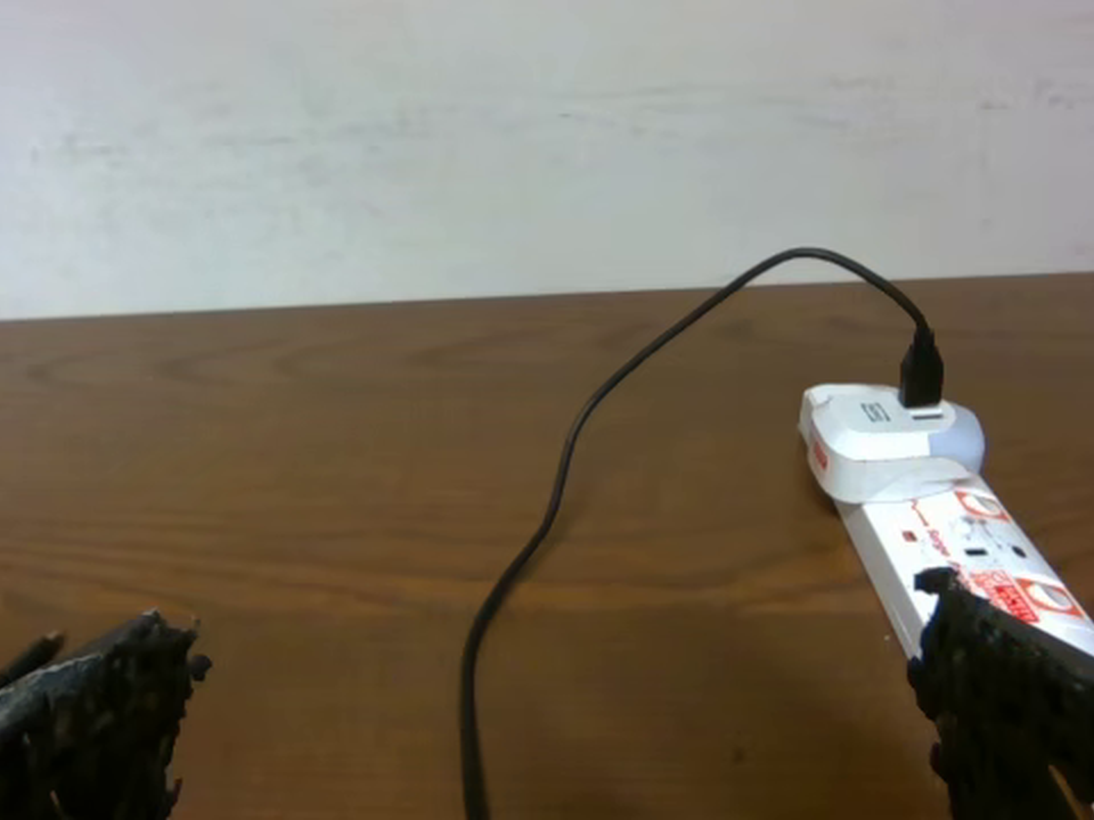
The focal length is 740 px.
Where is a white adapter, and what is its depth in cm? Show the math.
Location: (894, 456)
Edge pixels: (876, 586), (1003, 509)
Apparent size = √((1003 - 876)² + (586 - 509)²) = 149 px
Real size ≈ 6.4 cm
Distance from the camera = focal length × real size / apparent size = 740 × 6.4 / 149 = 31.8 cm
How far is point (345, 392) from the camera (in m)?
0.502
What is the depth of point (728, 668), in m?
0.287
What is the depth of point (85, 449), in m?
0.469
